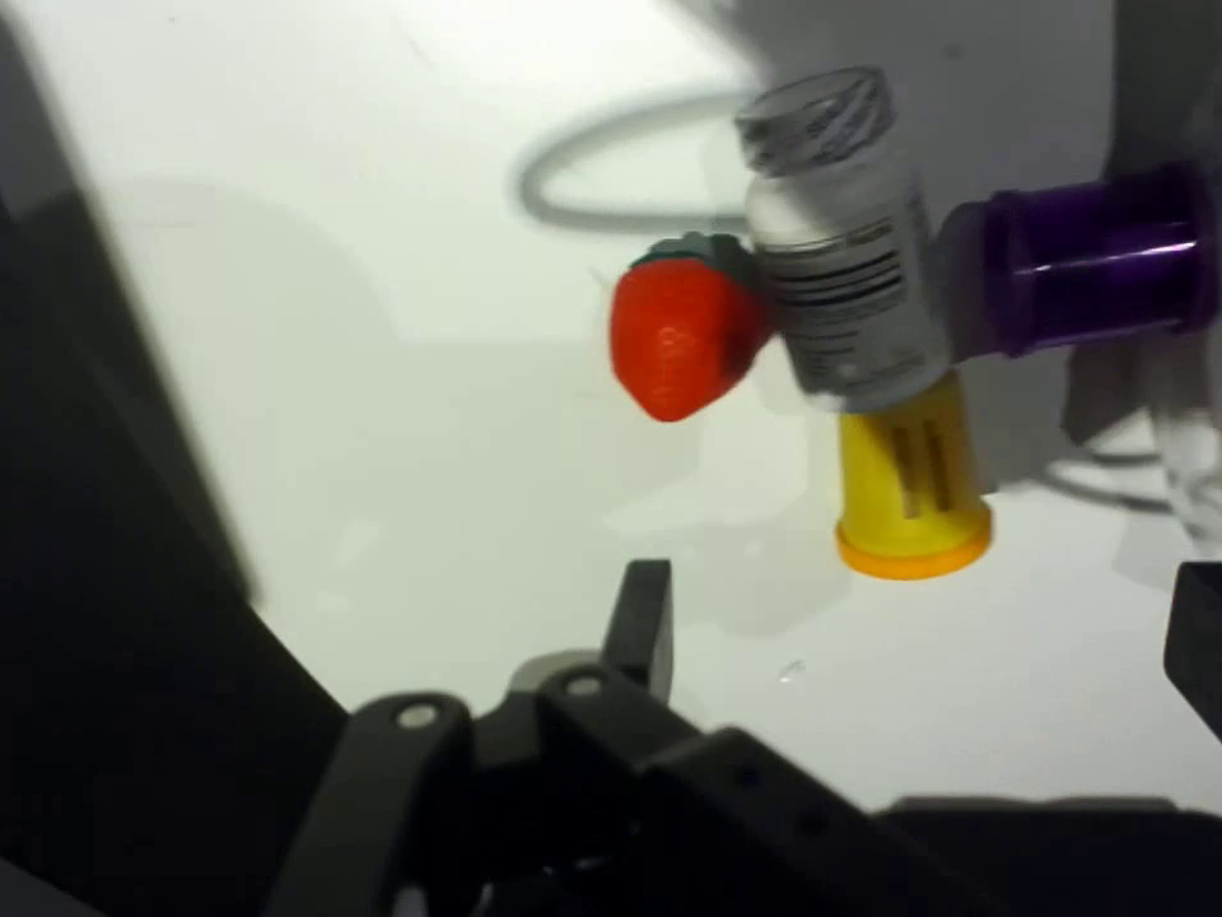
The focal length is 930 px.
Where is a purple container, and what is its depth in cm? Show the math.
Location: (1097, 250)
Opposite edges: (1088, 184), (1110, 336)
Size in pixels = √((1110 - 1088)² + (336 - 184)²) = 154 px
Physical size ≈ 4.0 cm
Depth = focal length × physical size / size in pixels = 930 × 4.0 / 154 = 24.2 cm
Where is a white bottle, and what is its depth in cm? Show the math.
Location: (831, 201)
Opposite edges: (760, 264), (927, 223)
Size in pixels = √((927 - 760)² + (264 - 223)²) = 172 px
Physical size ≈ 4.4 cm
Depth = focal length × physical size / size in pixels = 930 × 4.4 / 172 = 23.8 cm
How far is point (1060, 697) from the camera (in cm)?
38.9
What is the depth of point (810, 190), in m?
0.23
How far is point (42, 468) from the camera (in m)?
0.33
